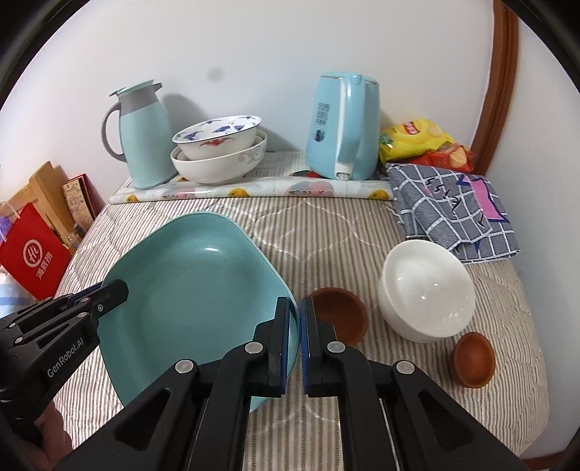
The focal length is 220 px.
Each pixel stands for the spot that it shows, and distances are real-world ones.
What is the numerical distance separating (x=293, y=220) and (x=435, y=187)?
253 millimetres

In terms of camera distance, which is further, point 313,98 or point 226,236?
point 313,98

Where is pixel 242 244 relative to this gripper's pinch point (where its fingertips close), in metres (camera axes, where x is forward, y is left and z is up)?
(0.017, 0.036, 0.038)

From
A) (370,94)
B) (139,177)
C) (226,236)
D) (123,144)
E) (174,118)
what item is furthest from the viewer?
(174,118)

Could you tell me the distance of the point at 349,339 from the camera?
20.5 centimetres

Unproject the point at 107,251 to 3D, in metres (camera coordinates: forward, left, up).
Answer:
(0.301, 0.339, -0.008)

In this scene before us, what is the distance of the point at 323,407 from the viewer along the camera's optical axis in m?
0.177

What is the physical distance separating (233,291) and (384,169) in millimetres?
399

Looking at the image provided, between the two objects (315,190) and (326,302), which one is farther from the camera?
(315,190)

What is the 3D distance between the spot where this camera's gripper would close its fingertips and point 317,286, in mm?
142

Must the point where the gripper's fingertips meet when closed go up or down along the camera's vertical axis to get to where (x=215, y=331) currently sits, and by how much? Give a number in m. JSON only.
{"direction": "down", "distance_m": 0.019}

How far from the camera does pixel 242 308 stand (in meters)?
0.139

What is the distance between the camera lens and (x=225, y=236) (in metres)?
0.153

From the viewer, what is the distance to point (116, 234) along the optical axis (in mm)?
327

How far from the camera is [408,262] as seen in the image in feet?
0.797

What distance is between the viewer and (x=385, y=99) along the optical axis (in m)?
0.400

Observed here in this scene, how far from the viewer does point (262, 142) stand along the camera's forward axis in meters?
0.367

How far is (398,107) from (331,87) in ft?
0.740

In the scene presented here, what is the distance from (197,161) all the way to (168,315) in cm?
26.8

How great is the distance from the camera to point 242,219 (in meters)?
0.343

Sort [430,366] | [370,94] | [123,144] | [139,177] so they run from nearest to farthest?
[430,366] → [370,94] → [123,144] → [139,177]

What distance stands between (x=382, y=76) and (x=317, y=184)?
1.029 feet

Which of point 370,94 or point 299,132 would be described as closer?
point 370,94

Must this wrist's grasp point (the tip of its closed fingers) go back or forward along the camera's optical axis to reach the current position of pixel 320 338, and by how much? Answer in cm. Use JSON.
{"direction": "back", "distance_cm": 4.6}

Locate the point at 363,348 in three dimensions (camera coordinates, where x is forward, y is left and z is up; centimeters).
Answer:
(21.5, -7.4, -10.9)

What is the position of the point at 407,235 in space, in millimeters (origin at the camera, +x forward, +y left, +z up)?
(311, -172, 18)

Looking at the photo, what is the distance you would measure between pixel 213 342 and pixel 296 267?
0.170 m
